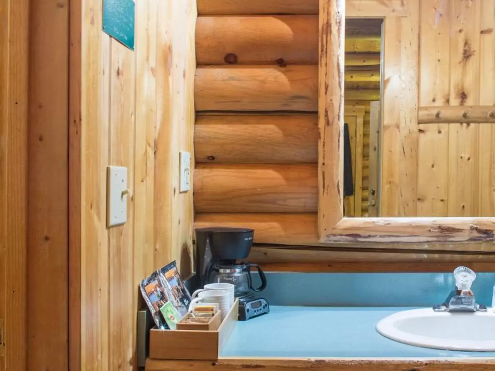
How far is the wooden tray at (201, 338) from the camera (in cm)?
132.2
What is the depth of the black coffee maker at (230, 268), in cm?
172.1
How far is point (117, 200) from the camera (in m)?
1.15
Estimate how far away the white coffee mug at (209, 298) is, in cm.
151.5
